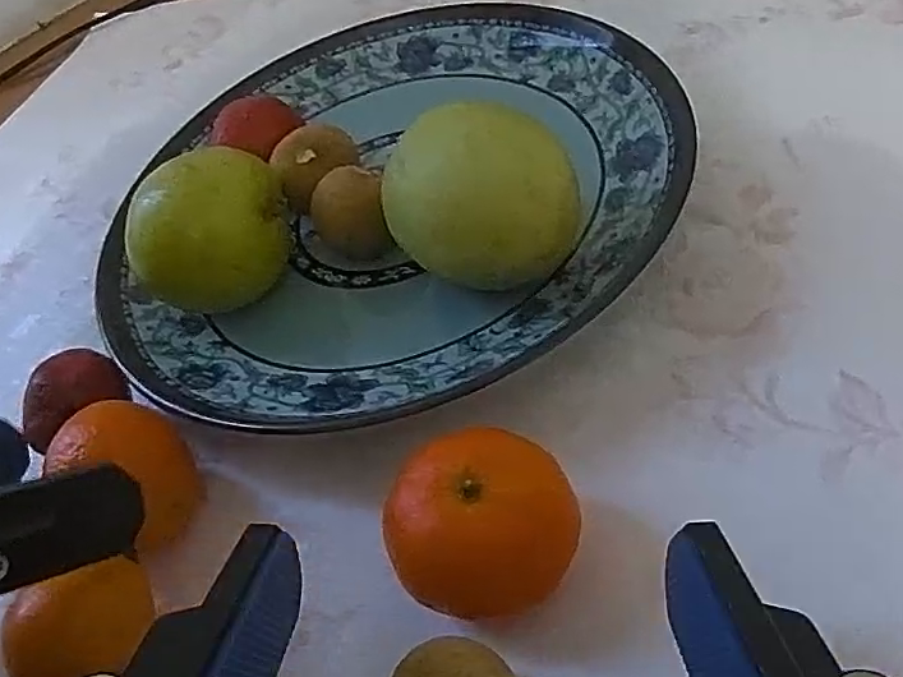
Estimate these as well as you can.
With y measured upward from the image's bottom edge, which of the orange at pixel column 482, row 519 or the red fruit at pixel column 254, row 121 comes first when sorting by y descending?
the red fruit
To stop the orange at pixel column 482, row 519 from being pushed sideways into the red fruit at pixel column 254, row 121, which side of the orange at pixel column 482, row 519 should a stopper go on, left or right, as the camera sees it?
left
Sorting the red fruit at pixel column 254, row 121 and the green apple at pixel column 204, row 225 by pixel row counted from the top, smallest first, which ends up first in the list: the green apple or the red fruit at pixel column 254, row 121?
the red fruit
If the red fruit at pixel column 254, row 121 gets picked up only if it is not closer to the camera than the orange at pixel column 482, row 519, does the red fruit at pixel column 254, row 121 get picked up?
yes
Horizontally speaking, is the orange at pixel column 482, row 519 between the green apple and the right edge of the image?
yes
